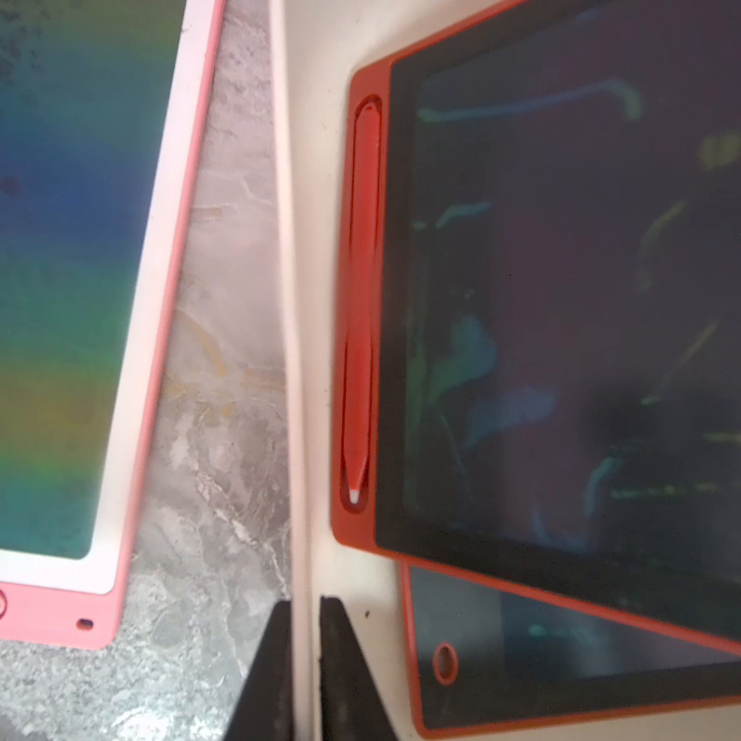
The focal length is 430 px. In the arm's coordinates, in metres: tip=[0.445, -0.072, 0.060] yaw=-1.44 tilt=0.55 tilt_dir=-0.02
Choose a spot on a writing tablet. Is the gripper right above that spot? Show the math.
Writing tablet: pixel (630, 418)
Where the gripper would land: (296, 552)
Offset right in the picture ≈ 0.060 m
Offset up in the picture ≈ 0.042 m
Picture right, in the arm's axes = (cos(yaw), sin(yaw)) = (cos(-1.44), sin(-1.44)) = (0.130, -0.991)
Picture up, in the arm's axes = (-sin(yaw), cos(yaw)) = (0.991, 0.130)
Move = offset right · picture right + offset up · picture up = 0.060 · (0.130, -0.991) + 0.042 · (0.991, 0.130) = (0.049, -0.054) m
Target = tip + move = (0.445, -0.072) + (0.049, -0.054) = (0.494, -0.126) m
Length of the move = √(0.049² + (-0.054)²) = 0.073 m
Lined up (within 0.02 m)? 0.073 ≥ 0.02, so no
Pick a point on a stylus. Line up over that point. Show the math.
Stylus: pixel (366, 136)
Where the gripper would land: (296, 552)
Offset right in the picture ≈ 0.020 m
Offset up in the picture ≈ 0.118 m
Picture right, in the arm's axes = (cos(yaw), sin(yaw)) = (cos(-1.44), sin(-1.44)) = (0.130, -0.991)
Picture up, in the arm's axes = (-sin(yaw), cos(yaw)) = (0.991, 0.130)
Move = offset right · picture right + offset up · picture up = 0.020 · (0.130, -0.991) + 0.118 · (0.991, 0.130) = (0.120, -0.004) m
Target = tip + move = (0.445, -0.072) + (0.120, -0.004) = (0.565, -0.076) m
Length of the move = √(0.120² + (-0.004)²) = 0.120 m
Lined up already (within 0.02 m)? 0.120 ≥ 0.02, so no
